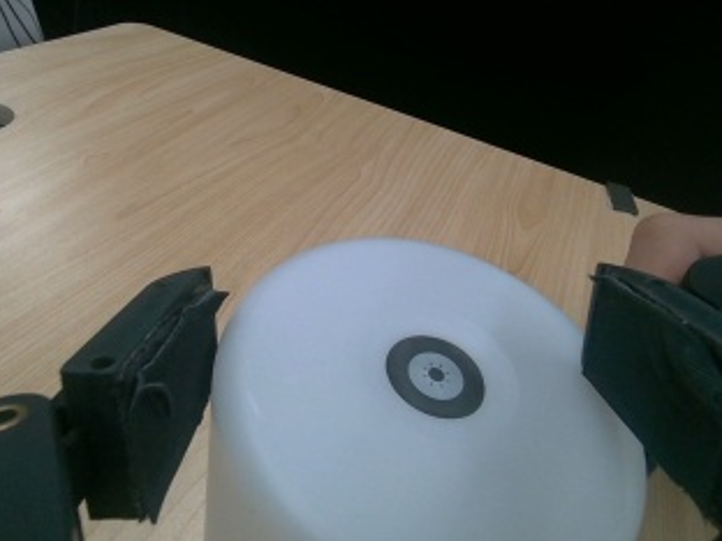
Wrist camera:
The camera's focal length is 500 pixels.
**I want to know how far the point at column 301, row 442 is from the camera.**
Approximately 75 millimeters

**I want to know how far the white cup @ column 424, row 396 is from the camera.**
Approximately 85 millimeters

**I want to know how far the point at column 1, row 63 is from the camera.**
Approximately 407 millimeters

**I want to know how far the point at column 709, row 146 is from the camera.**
Approximately 590 millimeters

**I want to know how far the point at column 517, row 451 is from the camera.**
Approximately 81 millimeters

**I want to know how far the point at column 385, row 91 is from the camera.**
Approximately 737 millimeters

